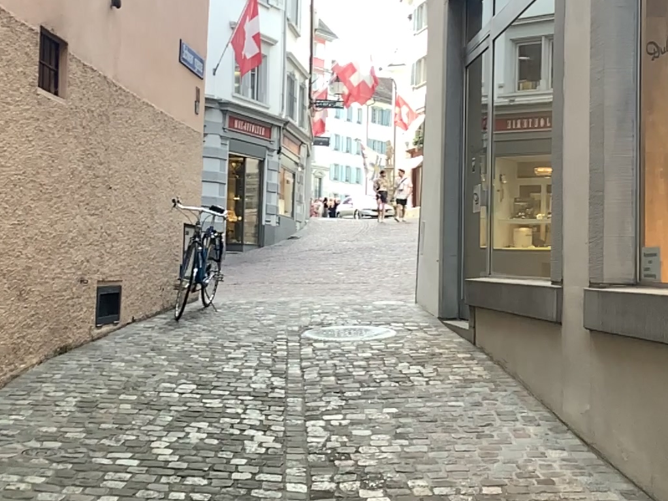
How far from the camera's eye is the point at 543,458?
4445mm

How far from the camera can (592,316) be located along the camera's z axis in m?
4.56

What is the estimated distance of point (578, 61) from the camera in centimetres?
470

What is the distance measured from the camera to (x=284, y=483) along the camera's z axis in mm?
4140

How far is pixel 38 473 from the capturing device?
4.09 meters
